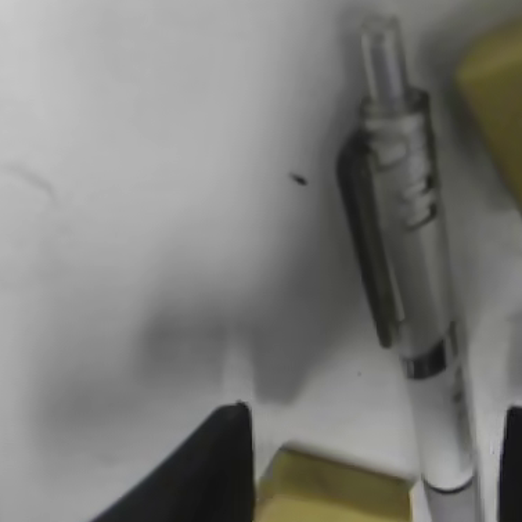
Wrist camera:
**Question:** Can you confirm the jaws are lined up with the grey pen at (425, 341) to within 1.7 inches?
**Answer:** yes

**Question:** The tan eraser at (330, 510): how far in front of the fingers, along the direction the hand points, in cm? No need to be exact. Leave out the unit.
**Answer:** 2

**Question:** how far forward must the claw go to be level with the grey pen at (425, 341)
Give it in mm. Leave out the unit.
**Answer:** 12

